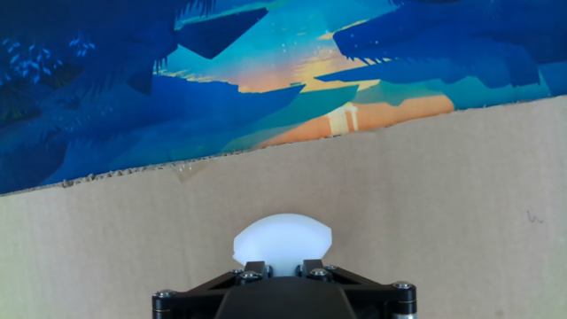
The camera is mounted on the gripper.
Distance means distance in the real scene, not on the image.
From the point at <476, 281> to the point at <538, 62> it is 16.1 cm.
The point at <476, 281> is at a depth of 28.7 cm.
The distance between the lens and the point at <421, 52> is 28.6 cm.
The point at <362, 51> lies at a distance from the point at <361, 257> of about 14.8 cm.
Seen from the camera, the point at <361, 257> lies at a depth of 29.0 cm.
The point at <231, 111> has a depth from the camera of 29.4 cm.
